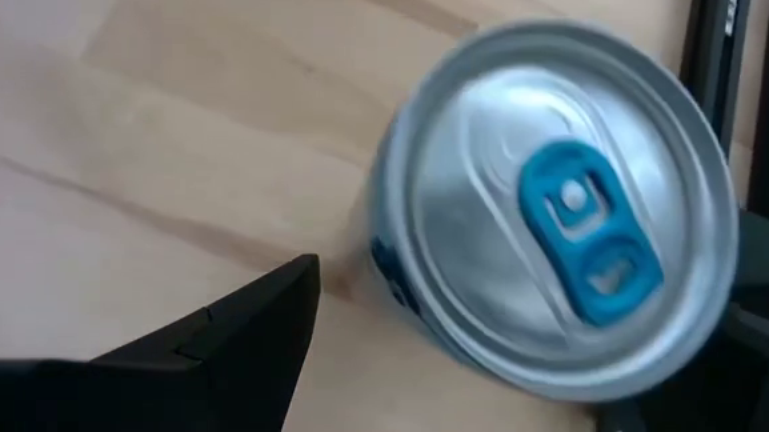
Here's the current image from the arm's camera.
What lateral correction lines the TCP up with the can?
Answer: 0.3 inches to the right
Up or down, and how much, to bring the fingers in line with the can in the wrist camera picture?
Answer: 1.3 inches up
